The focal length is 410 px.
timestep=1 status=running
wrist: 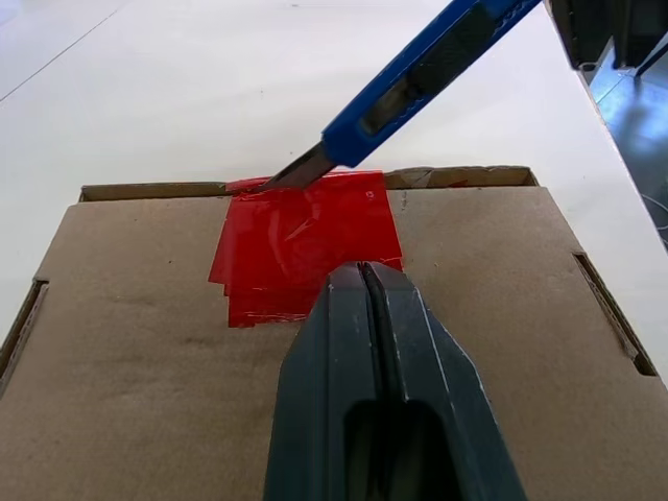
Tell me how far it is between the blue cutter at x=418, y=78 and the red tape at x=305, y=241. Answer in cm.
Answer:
5.1 cm
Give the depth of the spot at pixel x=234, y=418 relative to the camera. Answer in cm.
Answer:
8.5 cm
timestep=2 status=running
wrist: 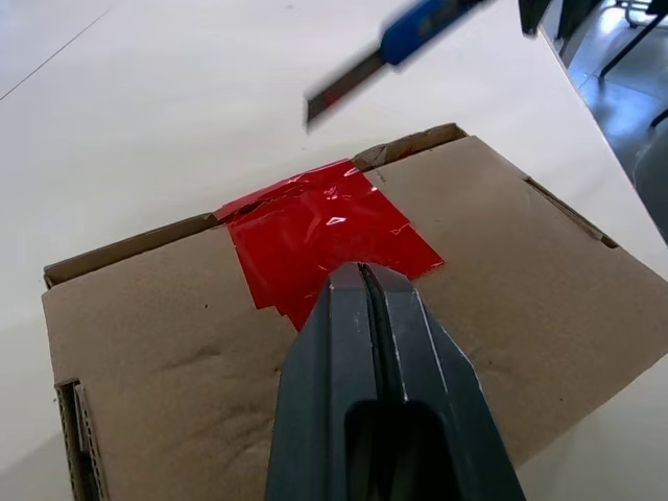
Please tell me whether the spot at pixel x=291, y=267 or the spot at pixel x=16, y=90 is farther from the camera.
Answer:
The spot at pixel x=16, y=90
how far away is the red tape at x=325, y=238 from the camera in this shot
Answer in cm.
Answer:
12.1 cm
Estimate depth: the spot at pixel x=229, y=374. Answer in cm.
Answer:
9.4 cm
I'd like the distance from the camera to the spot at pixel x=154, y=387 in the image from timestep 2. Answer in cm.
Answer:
9.1 cm
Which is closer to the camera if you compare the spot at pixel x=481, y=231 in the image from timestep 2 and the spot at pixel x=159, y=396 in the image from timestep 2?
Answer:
The spot at pixel x=159, y=396 in the image from timestep 2
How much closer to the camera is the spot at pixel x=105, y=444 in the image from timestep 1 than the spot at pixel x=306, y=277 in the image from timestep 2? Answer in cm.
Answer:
2.9 cm
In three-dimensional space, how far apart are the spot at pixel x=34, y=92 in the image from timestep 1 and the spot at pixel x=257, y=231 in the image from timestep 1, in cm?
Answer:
25.1 cm
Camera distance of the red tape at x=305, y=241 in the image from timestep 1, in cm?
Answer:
11.4 cm
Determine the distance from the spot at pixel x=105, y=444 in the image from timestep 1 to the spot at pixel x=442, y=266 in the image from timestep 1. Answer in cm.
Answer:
8.7 cm
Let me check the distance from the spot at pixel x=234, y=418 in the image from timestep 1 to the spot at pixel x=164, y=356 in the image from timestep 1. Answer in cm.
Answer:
2.3 cm
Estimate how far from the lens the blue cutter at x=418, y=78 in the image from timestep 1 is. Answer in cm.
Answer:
10.1 cm
